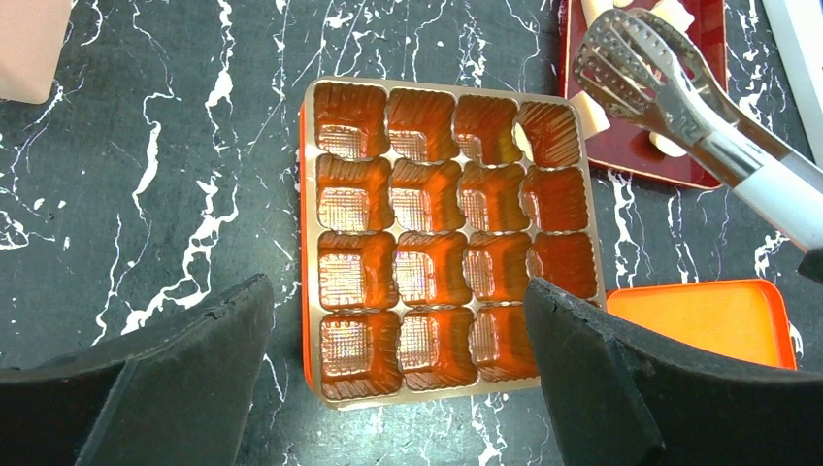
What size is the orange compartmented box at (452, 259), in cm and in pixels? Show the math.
True size: about 17.8 cm
Opposite edges: (450, 86), (454, 395)
Size in pixels = sqrt((454 - 450)^2 + (395 - 86)^2) = 309 px
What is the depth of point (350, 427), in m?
0.27
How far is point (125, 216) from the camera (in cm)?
25.6
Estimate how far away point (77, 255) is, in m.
0.25
